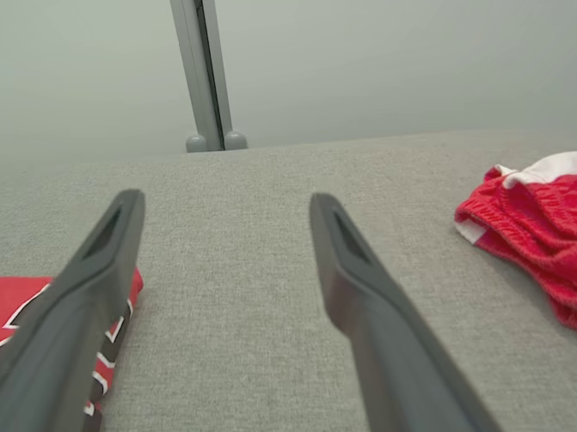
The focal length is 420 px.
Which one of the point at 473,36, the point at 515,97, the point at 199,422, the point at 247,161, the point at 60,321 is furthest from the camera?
the point at 515,97

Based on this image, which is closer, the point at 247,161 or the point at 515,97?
the point at 247,161

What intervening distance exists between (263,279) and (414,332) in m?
0.21

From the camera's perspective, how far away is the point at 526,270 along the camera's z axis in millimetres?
286

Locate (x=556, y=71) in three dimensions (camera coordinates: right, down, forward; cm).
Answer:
(40.7, -22.2, 67.4)

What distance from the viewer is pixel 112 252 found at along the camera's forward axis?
3.17 inches

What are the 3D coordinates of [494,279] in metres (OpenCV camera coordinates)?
(0.125, 0.038, 0.280)

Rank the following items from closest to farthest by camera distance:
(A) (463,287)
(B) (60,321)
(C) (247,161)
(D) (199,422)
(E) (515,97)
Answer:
1. (B) (60,321)
2. (D) (199,422)
3. (A) (463,287)
4. (C) (247,161)
5. (E) (515,97)

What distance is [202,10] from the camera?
2.028ft

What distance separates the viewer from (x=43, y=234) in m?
0.33

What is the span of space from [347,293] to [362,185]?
0.29m

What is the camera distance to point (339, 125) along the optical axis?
727mm

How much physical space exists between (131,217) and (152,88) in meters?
0.65

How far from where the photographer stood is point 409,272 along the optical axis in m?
0.29

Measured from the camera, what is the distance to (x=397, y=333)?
0.07 metres

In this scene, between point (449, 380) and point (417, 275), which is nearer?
point (449, 380)

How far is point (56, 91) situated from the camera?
2.204 feet

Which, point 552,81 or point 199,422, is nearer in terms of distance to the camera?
point 199,422

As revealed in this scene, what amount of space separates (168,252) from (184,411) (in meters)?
0.12

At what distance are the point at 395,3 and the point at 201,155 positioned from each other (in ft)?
1.25

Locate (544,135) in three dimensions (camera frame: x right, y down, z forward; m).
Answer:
(0.254, -0.082, 0.446)

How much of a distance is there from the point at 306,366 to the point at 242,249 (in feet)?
0.33

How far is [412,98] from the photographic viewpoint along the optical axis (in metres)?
0.70
